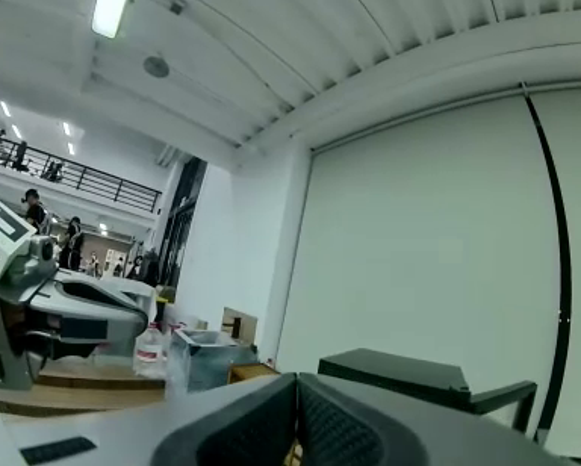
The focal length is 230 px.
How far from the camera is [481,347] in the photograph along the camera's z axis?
2.750 feet

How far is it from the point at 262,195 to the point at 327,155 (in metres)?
0.77

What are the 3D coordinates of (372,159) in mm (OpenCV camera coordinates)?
(636, -582, 1718)

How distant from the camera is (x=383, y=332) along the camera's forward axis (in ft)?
4.06

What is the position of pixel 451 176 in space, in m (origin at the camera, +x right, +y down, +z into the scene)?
(0.974, -0.370, 1.227)

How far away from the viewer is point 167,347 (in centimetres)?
206.9

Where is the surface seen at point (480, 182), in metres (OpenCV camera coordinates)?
(1.076, -0.320, 1.089)

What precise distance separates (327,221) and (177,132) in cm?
215.4

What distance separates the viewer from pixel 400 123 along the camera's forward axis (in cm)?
162.2

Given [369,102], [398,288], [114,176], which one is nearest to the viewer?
[398,288]

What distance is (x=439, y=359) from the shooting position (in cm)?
96.3

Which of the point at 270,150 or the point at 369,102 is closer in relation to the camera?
the point at 369,102

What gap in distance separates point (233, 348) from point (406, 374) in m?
1.32

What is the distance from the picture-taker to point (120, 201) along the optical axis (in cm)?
701.8

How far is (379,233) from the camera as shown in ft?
4.86

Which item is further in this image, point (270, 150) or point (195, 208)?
point (195, 208)

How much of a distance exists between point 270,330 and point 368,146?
1713 mm

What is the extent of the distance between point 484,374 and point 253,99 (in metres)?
2.82

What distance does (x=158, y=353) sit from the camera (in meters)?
1.98

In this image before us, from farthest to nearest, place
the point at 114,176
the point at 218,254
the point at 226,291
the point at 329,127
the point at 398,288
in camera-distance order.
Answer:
the point at 114,176 → the point at 218,254 → the point at 226,291 → the point at 329,127 → the point at 398,288

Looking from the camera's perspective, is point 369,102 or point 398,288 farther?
point 369,102

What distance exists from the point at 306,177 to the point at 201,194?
2.52 meters

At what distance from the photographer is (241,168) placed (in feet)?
9.92
